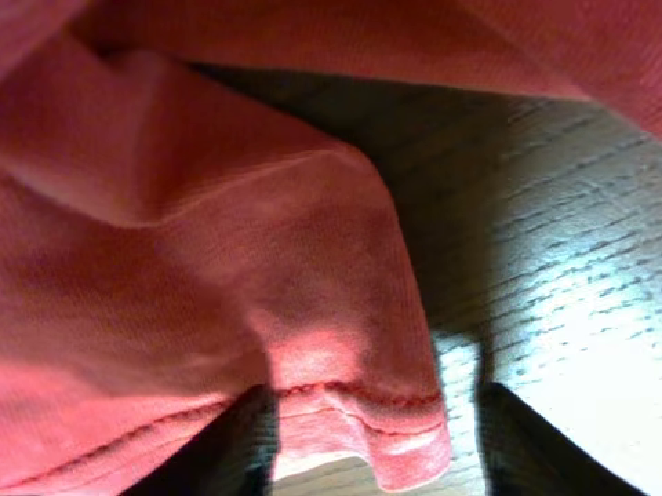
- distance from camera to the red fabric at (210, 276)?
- About 3.2 in.
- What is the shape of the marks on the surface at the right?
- They are short, thin, dark streaks running diagonally.
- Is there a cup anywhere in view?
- No, there isn't one.
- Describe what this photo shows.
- A piece of red fabric with a stitched hem lies folded on a dark surface with a wood-grain look. Two dark, blurry gripper fingers reach in from the bottom edge, on either side of a corner of the fabric. Bright light shines off the surface at the lower right.
